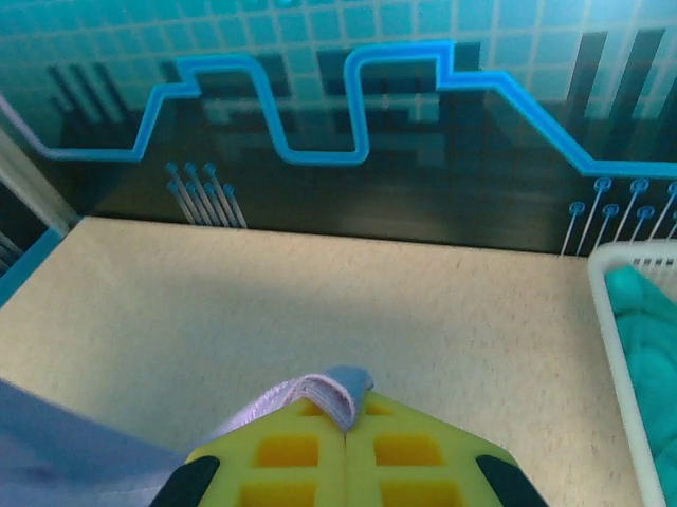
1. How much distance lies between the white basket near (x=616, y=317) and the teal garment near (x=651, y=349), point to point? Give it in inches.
1.6 in
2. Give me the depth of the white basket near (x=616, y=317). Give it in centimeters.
42.0 cm
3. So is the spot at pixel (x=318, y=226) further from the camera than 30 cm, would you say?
Yes
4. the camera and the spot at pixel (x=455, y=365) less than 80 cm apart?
Yes
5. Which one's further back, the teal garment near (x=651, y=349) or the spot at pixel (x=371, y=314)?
The spot at pixel (x=371, y=314)
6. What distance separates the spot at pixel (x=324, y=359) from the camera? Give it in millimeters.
529 mm
